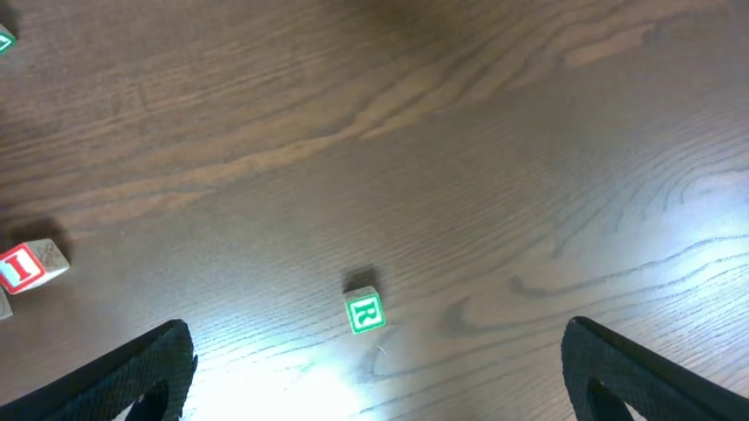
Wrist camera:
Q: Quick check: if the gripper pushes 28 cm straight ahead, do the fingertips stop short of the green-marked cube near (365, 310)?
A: Nope
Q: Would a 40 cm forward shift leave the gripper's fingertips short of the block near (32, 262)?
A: Nope
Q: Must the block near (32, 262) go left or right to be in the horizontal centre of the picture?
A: Right
